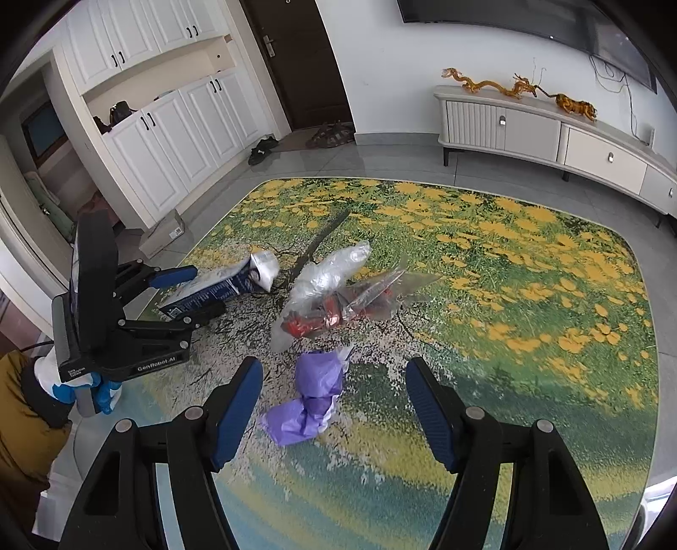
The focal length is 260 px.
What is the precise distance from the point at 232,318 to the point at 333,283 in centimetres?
11.2

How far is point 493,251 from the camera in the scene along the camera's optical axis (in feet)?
0.692

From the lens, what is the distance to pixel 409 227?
0.850ft

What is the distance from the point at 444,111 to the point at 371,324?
123.4 cm

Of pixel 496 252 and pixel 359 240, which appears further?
pixel 359 240

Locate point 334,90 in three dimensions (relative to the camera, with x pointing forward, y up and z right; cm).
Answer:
(174.9, 176.6, -0.3)

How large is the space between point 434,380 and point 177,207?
2.120 m

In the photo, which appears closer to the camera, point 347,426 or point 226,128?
point 347,426

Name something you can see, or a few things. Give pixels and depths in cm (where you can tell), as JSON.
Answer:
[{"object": "white TV cabinet", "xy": [550, 131]}, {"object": "crumpled purple wrapper", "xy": [309, 398], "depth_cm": 14.8}, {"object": "cardboard box", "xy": [163, 233], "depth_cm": 140.9}, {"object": "carton", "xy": [220, 288], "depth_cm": 22.9}]

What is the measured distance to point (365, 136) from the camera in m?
1.500

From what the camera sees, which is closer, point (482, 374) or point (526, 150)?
point (482, 374)

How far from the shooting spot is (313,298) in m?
0.202

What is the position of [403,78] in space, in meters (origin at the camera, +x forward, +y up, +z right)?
(1.058, 1.225, 0.389)

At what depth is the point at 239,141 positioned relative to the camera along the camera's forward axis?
77.73 inches

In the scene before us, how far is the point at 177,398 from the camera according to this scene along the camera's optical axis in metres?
0.200

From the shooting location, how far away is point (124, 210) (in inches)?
59.06

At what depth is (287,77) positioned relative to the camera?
1790 mm

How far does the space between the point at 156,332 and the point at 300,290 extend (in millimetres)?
128
